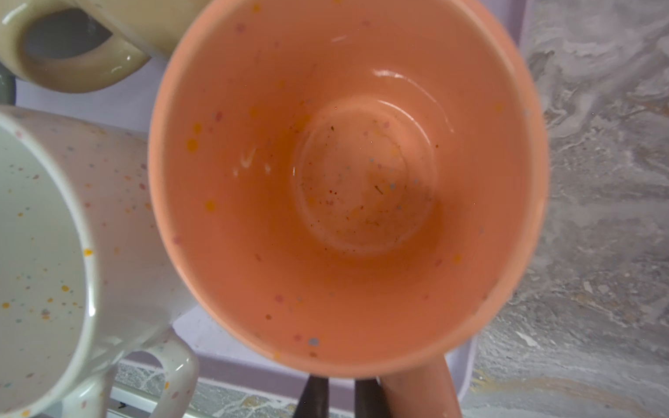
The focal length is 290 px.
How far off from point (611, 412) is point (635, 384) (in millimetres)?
19

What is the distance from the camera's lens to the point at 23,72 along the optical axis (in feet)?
0.364

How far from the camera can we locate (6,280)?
12.5 cm

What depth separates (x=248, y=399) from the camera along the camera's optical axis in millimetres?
187

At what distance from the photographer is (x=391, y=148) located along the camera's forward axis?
4.99 inches

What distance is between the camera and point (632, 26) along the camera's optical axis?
133mm

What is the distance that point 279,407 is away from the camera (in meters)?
0.184

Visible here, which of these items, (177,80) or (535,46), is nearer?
(177,80)

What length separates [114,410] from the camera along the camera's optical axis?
0.208 m

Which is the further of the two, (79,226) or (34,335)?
(34,335)

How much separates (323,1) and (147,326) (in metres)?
0.112

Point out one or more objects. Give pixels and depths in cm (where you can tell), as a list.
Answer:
- beige cup (100,7): 9.0 cm
- white speckled cup (0,244): 12.5 cm
- handle (422,406)

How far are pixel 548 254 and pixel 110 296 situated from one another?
183 millimetres

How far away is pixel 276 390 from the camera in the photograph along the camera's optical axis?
0.557 ft

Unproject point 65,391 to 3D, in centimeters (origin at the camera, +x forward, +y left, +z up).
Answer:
(8.8, 7.8, -5.0)

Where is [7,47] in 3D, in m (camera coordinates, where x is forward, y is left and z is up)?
(0.103, 0.112, 0.052)

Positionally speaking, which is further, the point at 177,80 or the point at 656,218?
the point at 656,218

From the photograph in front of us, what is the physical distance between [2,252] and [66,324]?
37 mm
